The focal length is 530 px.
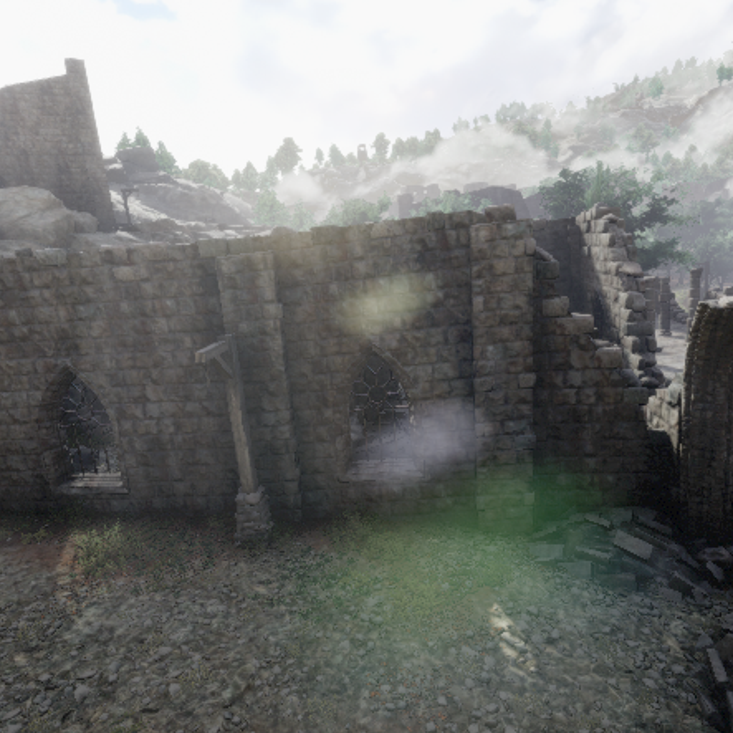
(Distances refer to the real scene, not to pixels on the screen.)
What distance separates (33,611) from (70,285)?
6983mm

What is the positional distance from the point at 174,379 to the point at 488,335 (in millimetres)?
7506

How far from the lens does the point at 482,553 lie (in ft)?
37.8

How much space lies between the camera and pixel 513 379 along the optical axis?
11520 mm

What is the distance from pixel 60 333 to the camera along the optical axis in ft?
43.5

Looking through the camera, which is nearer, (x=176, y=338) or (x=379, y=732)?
(x=379, y=732)

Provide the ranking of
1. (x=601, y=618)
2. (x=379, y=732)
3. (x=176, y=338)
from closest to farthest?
(x=379, y=732), (x=601, y=618), (x=176, y=338)

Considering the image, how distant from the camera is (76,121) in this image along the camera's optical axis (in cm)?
4302

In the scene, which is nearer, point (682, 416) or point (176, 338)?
point (682, 416)

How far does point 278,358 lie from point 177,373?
2653 mm

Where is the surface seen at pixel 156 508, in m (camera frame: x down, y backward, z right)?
(3.62, -13.87, -5.29)

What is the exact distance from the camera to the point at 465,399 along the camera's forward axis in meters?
12.1

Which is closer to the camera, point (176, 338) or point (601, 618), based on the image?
point (601, 618)

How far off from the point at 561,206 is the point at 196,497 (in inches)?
1470

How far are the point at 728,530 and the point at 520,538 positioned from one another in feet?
14.6

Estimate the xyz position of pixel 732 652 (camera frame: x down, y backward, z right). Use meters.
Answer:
(4.55, -8.04, 5.81)

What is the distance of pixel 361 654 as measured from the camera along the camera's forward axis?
28.7 feet

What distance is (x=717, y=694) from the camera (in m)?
7.59

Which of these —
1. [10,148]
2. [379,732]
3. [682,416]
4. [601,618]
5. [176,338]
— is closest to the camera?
[379,732]

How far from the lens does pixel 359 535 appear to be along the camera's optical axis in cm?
1247

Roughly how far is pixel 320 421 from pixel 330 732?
21.5ft

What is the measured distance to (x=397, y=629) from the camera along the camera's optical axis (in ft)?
30.6

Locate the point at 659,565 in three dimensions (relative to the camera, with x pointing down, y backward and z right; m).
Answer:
(4.07, -10.46, 6.01)
